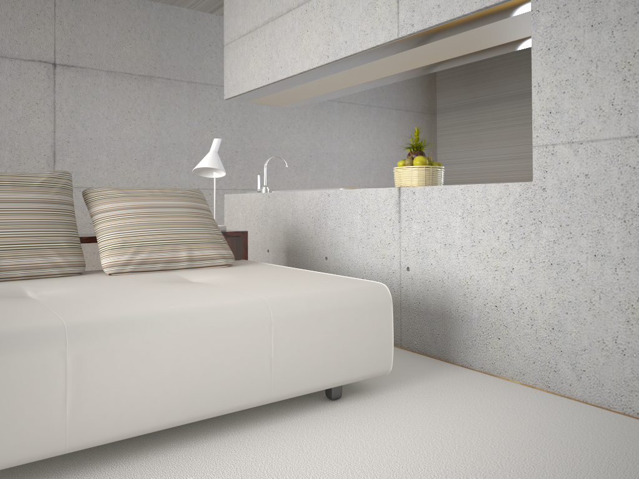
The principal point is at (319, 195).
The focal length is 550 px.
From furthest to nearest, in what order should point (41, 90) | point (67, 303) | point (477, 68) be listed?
point (477, 68)
point (41, 90)
point (67, 303)

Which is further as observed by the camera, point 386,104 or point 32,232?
point 386,104

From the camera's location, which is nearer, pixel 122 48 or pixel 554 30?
pixel 554 30

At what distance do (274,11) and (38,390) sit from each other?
376 centimetres

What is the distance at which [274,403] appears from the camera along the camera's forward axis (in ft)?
8.21

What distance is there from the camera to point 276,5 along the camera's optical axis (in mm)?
4727

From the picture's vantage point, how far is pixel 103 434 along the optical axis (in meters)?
1.86

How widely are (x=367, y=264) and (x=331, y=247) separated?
418mm

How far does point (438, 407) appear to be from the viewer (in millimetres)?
2448

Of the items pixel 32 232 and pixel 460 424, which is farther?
pixel 32 232

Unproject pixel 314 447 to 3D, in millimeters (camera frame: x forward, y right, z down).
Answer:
(2052, -17, 938)

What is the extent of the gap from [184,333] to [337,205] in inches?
83.9

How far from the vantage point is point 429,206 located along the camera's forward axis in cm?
329

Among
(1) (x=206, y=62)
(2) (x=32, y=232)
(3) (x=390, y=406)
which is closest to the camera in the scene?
(3) (x=390, y=406)

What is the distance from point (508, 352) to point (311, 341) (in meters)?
1.13

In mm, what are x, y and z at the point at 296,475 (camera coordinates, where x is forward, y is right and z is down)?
(1839, -78, 934)

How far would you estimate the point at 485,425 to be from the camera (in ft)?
7.39

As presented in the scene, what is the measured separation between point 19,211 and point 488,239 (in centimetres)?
251

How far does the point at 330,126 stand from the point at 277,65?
278cm

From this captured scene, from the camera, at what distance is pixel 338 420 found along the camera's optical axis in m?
2.31

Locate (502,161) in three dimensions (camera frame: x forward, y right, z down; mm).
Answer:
(7676, 2549, -467)

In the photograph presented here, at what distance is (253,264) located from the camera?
3.55m

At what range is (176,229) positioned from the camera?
332 centimetres
